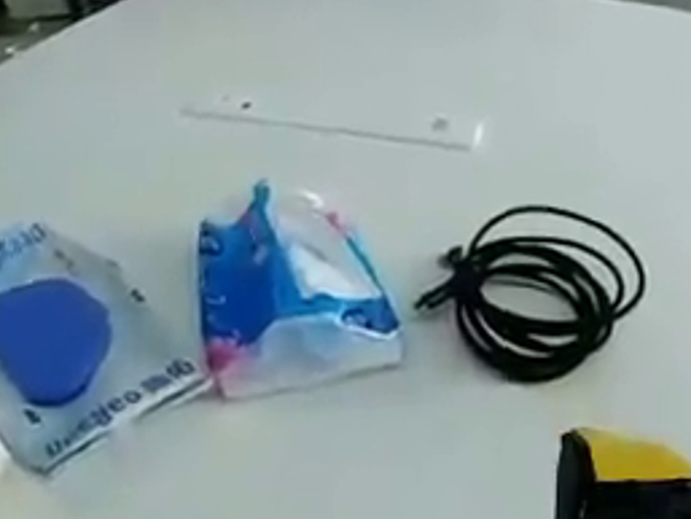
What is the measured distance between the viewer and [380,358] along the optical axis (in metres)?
0.314

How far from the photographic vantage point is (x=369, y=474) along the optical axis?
0.894ft

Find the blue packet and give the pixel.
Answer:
(286, 291)

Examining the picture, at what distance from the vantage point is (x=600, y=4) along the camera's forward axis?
0.899m

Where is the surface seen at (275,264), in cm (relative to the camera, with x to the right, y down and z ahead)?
(-3.9, 0.3, 31.9)

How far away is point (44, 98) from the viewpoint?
64.6 cm

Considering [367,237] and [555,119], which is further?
[555,119]

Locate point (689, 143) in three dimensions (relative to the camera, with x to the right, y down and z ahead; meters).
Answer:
(0.372, -0.103, 0.513)

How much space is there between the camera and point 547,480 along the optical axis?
10.42 inches

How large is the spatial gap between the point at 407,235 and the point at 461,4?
63.4 cm

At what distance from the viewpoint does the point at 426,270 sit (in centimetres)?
38.6

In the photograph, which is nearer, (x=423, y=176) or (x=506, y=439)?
(x=506, y=439)

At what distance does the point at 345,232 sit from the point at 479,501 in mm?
190

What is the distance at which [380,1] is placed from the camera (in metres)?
0.901

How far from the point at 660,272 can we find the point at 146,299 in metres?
0.366

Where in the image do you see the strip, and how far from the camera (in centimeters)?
[334, 119], 55.3 centimeters

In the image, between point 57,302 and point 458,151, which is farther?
point 458,151

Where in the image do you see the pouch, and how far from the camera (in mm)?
[60,340], 323 mm

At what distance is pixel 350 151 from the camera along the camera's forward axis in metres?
0.509

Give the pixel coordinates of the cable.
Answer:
[539,291]

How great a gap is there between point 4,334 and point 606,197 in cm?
47.2
